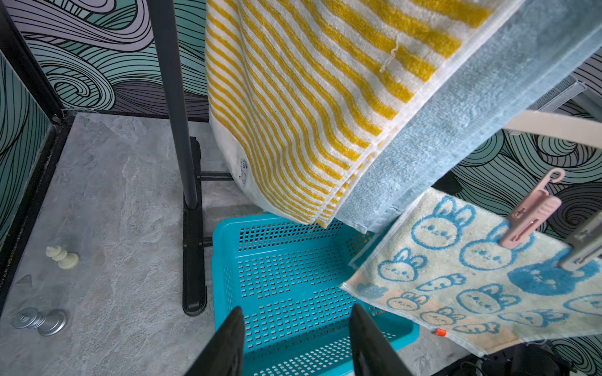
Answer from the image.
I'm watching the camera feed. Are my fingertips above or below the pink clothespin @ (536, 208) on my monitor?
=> below
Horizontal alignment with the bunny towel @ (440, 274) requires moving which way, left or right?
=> right
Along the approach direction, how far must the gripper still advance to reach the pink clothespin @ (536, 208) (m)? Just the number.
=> 0.104
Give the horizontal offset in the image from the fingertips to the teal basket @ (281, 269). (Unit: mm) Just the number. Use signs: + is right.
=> -36
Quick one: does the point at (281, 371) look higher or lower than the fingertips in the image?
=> lower
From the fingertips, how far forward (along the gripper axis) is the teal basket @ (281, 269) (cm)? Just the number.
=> 28.4
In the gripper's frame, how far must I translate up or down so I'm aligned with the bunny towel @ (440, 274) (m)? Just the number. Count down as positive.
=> +0.124
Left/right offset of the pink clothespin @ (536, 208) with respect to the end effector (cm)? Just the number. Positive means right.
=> +21.9
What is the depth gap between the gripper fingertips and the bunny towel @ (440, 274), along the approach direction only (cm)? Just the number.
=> 13.5
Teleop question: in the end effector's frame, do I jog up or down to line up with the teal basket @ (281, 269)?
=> down
